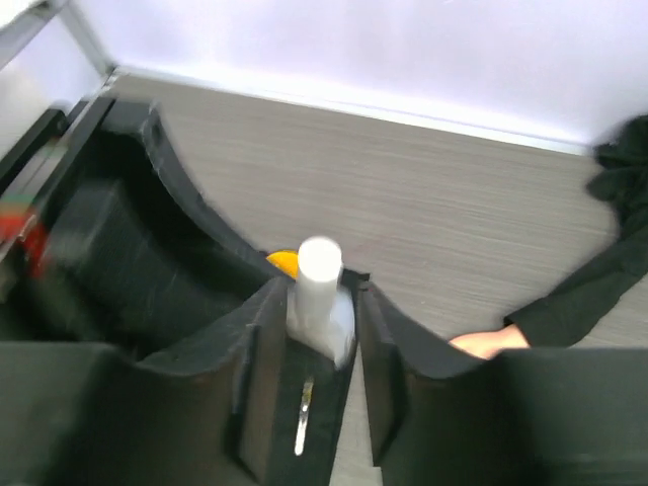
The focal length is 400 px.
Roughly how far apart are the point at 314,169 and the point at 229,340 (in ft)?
2.059

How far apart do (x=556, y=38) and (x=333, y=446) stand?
2.109 feet

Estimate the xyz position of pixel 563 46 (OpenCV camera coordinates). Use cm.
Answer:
(34.4, -28.4, 56.8)

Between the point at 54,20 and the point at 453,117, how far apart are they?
75.9cm

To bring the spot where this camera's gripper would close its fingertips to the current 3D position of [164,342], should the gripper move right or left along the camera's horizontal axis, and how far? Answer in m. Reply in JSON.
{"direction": "left", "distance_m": 0.047}

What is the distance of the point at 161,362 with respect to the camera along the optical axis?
0.072 meters

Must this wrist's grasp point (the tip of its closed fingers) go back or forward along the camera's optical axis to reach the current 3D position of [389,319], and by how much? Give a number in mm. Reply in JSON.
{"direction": "back", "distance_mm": 45}

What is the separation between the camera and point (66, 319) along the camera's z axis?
0.103 meters

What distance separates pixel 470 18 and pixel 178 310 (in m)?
0.621

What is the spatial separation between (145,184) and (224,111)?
2.250 ft

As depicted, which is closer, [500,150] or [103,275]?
[103,275]

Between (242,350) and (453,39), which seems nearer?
(242,350)

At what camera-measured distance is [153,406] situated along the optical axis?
0.158 feet

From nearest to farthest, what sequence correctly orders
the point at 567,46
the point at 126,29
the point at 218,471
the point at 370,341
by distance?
the point at 218,471, the point at 370,341, the point at 567,46, the point at 126,29

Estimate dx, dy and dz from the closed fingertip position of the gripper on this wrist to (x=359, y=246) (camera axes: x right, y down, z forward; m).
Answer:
(0.058, -0.011, 0.485)

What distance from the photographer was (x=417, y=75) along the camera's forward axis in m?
0.680

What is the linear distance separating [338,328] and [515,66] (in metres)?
0.625

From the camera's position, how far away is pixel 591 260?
0.584 meters

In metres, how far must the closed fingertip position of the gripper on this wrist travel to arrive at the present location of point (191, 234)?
0.051

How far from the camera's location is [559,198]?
65.6 centimetres

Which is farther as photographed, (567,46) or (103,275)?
(567,46)

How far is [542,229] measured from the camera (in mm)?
634

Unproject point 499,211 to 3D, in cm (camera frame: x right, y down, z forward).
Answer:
(28.7, -5.2, 65.0)

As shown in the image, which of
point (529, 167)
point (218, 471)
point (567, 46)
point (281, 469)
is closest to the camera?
point (218, 471)

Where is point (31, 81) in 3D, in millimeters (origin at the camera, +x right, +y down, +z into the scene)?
(-532, -292, 711)

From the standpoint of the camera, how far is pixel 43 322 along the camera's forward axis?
106 millimetres

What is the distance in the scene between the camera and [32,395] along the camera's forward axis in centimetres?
3.2
